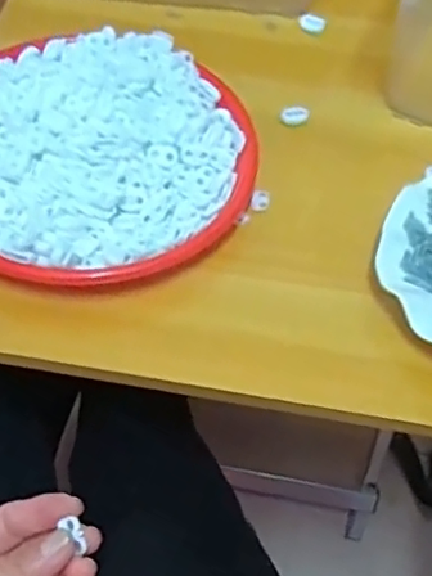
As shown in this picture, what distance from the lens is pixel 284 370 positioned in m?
0.476

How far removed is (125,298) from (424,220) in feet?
0.706

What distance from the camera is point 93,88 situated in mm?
558

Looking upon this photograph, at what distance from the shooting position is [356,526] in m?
0.875

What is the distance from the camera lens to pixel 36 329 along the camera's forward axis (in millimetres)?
485

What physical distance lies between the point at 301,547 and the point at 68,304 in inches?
21.34

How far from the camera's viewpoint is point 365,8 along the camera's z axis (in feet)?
2.151

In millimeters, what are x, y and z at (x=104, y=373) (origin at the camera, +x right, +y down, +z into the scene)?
(-73, 57, 483)

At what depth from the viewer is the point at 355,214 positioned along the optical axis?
58.1cm

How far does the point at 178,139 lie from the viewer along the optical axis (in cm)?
55.5

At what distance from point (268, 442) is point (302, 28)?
46.4cm

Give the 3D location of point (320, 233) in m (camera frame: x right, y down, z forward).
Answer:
(0.079, -0.038, 0.575)

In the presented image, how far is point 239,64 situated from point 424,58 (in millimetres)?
157

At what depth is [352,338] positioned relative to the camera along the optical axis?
0.479 metres

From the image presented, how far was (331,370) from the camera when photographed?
1.551ft

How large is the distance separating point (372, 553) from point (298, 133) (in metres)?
0.521

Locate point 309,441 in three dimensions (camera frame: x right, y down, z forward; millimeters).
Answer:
(114, 189, 890)

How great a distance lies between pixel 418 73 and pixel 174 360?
336 mm
